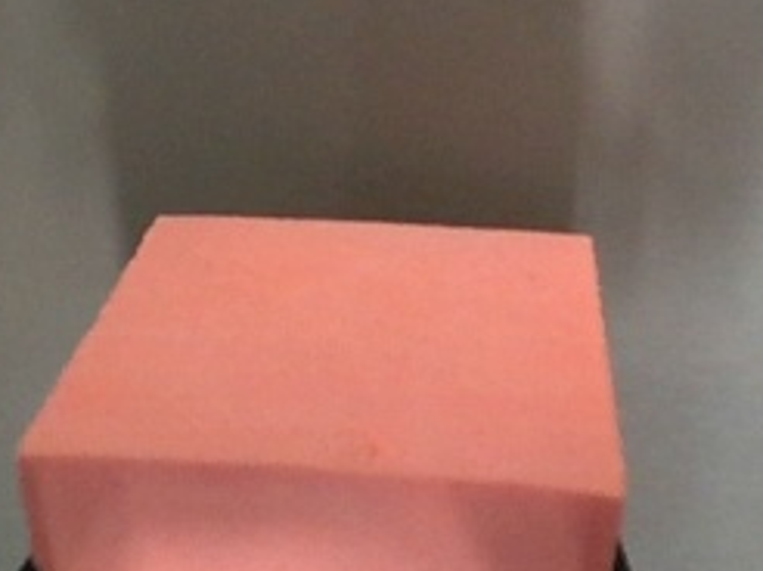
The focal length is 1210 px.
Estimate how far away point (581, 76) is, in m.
0.172
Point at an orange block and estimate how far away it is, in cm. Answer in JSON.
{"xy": [324, 460], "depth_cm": 11.6}
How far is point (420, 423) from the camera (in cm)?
12.3
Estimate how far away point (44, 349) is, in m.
0.210
